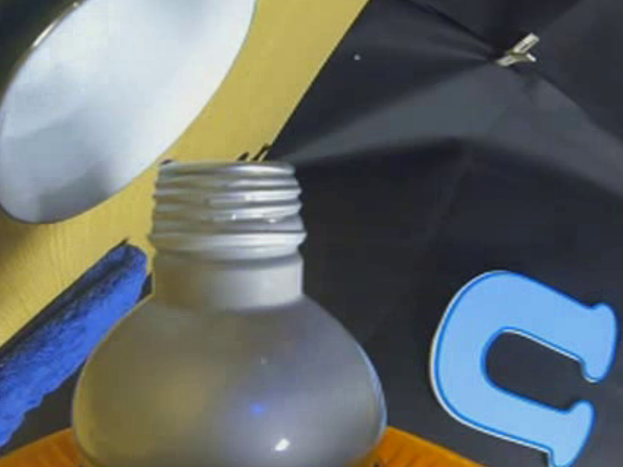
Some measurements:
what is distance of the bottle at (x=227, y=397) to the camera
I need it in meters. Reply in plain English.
The bottle at (x=227, y=397) lies at roughly 0.074 meters from the camera.
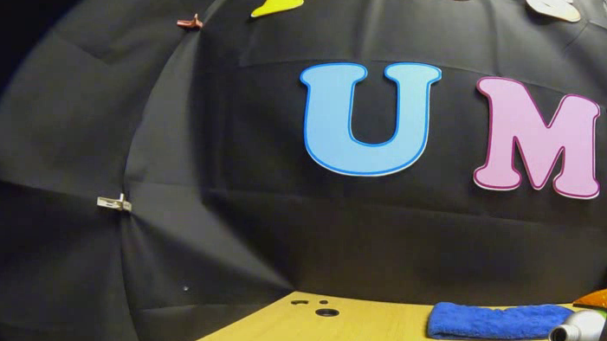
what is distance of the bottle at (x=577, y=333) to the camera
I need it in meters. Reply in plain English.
The bottle at (x=577, y=333) lies at roughly 0.123 meters from the camera.
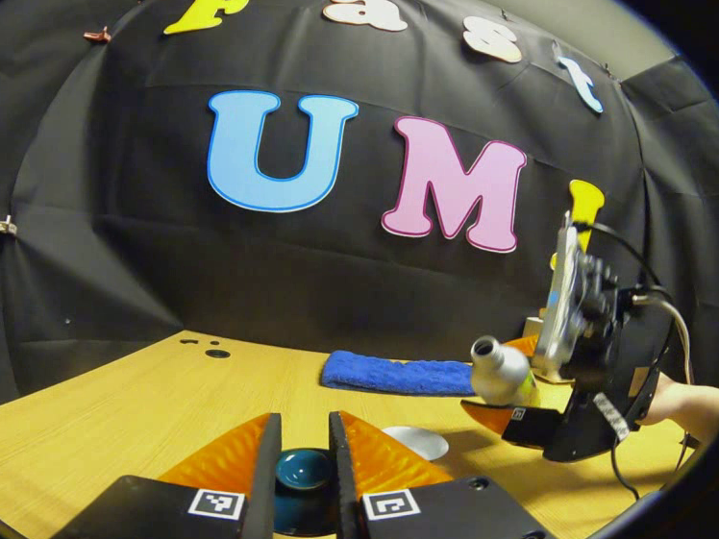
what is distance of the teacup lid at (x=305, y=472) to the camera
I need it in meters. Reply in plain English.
The teacup lid at (x=305, y=472) lies at roughly 0.102 meters from the camera.
